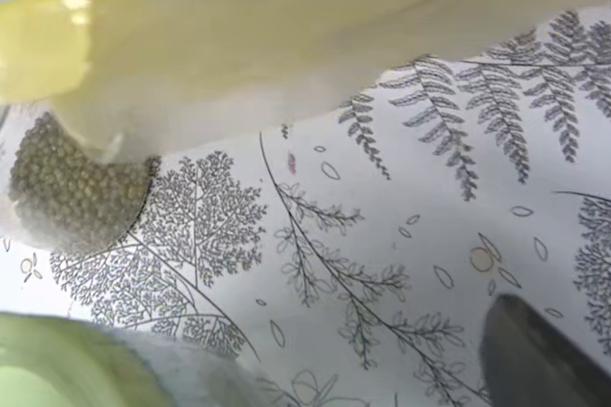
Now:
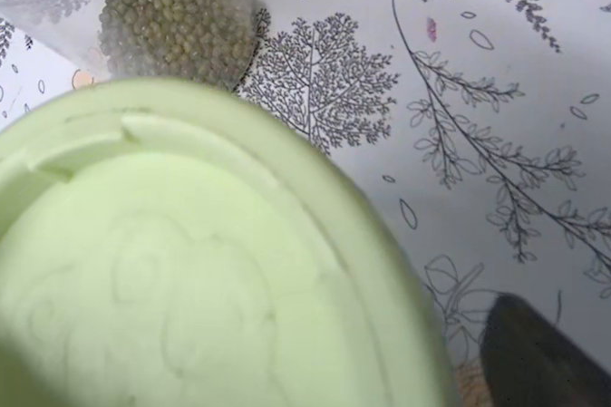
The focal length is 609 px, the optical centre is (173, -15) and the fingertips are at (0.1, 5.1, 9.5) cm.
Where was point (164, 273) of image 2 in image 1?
out of view
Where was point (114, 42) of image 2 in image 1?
[21, 196]
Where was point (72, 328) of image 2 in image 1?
out of view
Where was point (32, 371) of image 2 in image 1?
out of view
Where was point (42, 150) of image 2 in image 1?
out of view
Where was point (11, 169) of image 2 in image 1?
out of view
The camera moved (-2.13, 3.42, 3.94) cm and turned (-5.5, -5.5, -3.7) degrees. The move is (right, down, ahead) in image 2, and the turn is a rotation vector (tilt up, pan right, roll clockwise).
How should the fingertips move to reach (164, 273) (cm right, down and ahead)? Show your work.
Match in image 1: out of view, so can't triangulate
Estimated depth: about 8.3 cm
Right of the camera: about -0.1 cm
Down from the camera: about 3.7 cm
From the fingertips = (right, down, depth) - fingertips = (-0.1, 3.7, 8.3) - (0.1, 5.1, 9.5) = (-0.2, -1.4, -1.2) cm
Between the fingers? maybe
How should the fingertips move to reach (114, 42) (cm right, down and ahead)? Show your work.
Match in image 1: (21, 196)
Lens distortion: small, but non-square pixels can throw off triangulation
Estimated depth: about 18.3 cm
Right of the camera = (x - centre x) * depth / focal length = (114 - 173) * 18.3 / 609 = -1.8 cm
Down from the camera = (y - centre y) * depth / focal length = (42 - (-15)) * 18.3 / 609 = 1.7 cm
From the fingertips = (right, down, depth) - fingertips = (-1.8, 1.7, 18.3) - (0.1, 5.1, 9.5) = (-1.9, -3.4, 8.8) cm
Between the fingers? no
